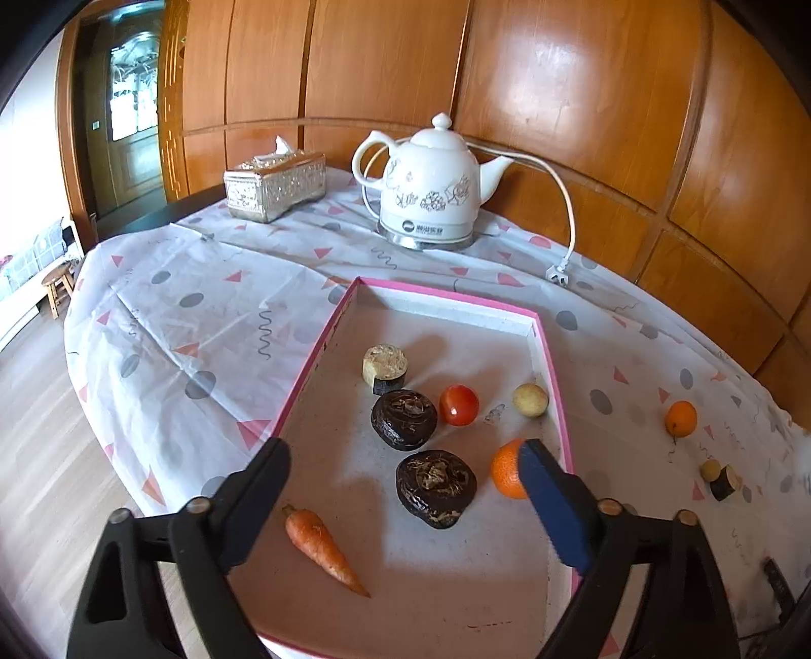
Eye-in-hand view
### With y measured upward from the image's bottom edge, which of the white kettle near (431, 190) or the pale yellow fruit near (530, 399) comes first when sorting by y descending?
the white kettle

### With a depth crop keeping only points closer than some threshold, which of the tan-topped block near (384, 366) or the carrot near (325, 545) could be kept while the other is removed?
the carrot

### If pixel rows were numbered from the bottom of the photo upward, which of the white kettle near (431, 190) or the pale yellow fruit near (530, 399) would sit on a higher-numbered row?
the white kettle

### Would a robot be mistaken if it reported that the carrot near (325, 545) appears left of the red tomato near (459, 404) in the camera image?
no

